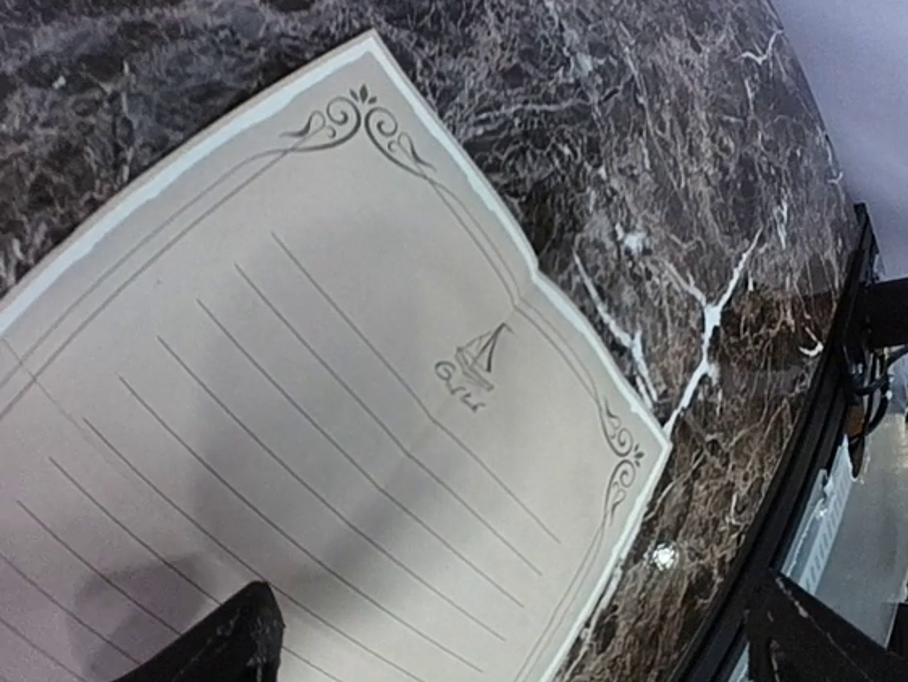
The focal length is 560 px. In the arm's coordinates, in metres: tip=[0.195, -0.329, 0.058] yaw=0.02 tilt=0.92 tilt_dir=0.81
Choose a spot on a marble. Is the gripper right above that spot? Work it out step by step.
Marble: pixel (616, 76)
Where the gripper would land: (378, 564)
Error right in the picture ≈ 0.112 m
Error up in the picture ≈ 0.187 m
Picture right, in the arm's axes = (cos(yaw), sin(yaw)) = (cos(0.02), sin(0.02)) = (1.000, 0.020)
Picture up, in the arm's axes = (-sin(yaw), cos(yaw)) = (-0.020, 1.000)
Move = error right × picture right + error up × picture up = 0.112 × (1.000, 0.020) + 0.187 × (-0.020, 1.000) = (0.108, 0.189) m
Target = tip + move = (0.195, -0.329) + (0.108, 0.189) = (0.303, -0.140) m
Length of the move = √(0.108² + 0.189²) = 0.218 m
Lined up (within 0.02 m)? 0.218 ≥ 0.02, so no
